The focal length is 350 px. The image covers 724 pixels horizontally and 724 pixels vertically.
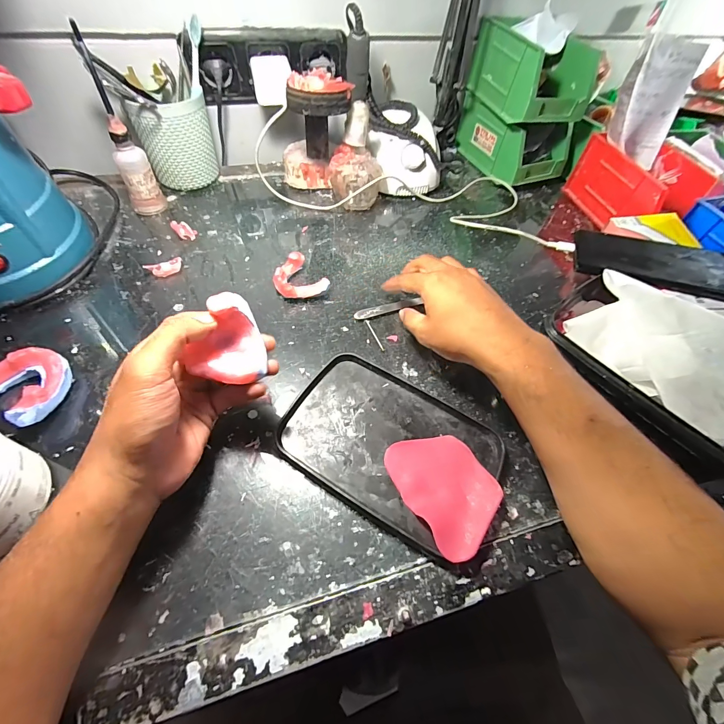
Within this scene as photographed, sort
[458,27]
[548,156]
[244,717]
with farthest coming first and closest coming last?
[548,156], [458,27], [244,717]

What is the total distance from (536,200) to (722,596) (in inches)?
20.80

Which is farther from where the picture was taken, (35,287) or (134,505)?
(35,287)

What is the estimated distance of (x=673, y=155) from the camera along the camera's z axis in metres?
0.494

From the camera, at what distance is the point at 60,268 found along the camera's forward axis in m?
0.374

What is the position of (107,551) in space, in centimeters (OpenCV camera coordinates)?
(-14.5, 10.8, 20.1)

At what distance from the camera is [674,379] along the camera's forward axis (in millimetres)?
289

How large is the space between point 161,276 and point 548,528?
1.510 feet

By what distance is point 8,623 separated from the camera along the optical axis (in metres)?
0.170

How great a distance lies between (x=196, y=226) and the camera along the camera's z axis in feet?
1.512

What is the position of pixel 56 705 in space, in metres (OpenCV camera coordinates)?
(-0.165, 0.185, 0.190)

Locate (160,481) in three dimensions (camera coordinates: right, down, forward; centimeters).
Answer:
(-12.8, 7.6, 22.4)

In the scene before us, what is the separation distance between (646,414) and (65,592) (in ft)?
1.299

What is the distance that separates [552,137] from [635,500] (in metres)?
0.566

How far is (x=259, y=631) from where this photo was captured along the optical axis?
23.3 centimetres

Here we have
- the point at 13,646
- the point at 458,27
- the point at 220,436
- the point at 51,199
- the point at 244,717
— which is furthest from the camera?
the point at 458,27

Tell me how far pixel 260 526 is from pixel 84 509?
0.114 m

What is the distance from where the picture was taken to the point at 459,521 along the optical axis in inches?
10.51

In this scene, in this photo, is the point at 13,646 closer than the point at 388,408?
Yes

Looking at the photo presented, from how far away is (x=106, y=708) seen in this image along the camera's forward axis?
20.8 cm

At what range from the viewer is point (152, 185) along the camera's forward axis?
0.450 metres

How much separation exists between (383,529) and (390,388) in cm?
12.4

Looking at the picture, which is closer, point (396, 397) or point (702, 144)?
point (396, 397)
